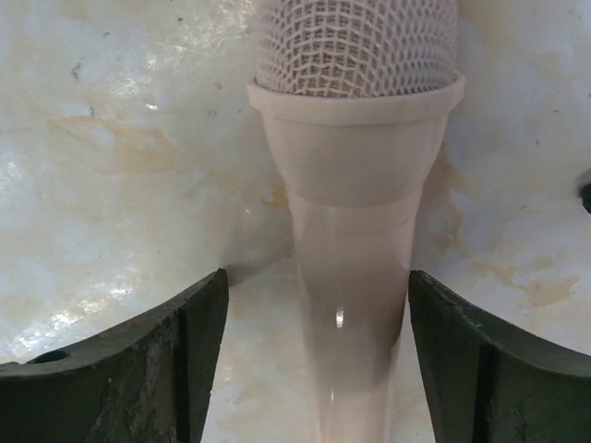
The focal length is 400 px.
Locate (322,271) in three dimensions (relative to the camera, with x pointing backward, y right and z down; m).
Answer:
(-0.111, 0.008, 0.014)

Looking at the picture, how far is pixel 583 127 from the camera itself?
12.2cm

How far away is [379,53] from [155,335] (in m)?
0.07

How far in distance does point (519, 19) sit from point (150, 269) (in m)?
0.15

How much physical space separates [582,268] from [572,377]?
0.12 metres

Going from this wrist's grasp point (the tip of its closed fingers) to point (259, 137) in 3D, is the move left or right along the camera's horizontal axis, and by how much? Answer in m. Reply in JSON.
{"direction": "left", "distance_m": 0.020}

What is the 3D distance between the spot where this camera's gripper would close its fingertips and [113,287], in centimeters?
7.8

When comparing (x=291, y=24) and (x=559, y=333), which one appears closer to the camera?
(x=291, y=24)

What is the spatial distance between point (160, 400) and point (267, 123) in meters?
0.07

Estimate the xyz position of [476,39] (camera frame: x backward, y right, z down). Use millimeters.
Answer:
(-111, 53, -53)

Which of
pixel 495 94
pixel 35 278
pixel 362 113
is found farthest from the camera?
pixel 35 278

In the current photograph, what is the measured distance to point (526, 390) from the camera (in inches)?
2.35

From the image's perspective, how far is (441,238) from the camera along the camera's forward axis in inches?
5.63

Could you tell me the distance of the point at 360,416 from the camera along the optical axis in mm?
140

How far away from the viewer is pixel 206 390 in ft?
0.41

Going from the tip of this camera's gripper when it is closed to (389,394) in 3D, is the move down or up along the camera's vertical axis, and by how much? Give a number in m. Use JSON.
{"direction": "down", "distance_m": 0.041}

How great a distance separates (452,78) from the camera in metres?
0.09

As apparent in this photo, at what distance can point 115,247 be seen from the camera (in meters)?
0.15

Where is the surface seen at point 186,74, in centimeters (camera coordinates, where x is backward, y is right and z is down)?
(-11.9, -3.1, -4.3)

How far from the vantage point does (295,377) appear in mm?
179

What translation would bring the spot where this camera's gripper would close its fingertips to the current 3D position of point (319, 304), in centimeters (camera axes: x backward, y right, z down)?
(3.0, -0.1, 0.3)

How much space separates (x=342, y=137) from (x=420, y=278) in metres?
0.07

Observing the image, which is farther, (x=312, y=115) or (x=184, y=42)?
(x=184, y=42)

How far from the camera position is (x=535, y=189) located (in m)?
0.13

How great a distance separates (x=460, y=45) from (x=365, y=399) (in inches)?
4.63

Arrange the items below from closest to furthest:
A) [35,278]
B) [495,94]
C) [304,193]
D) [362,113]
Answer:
[362,113]
[304,193]
[495,94]
[35,278]
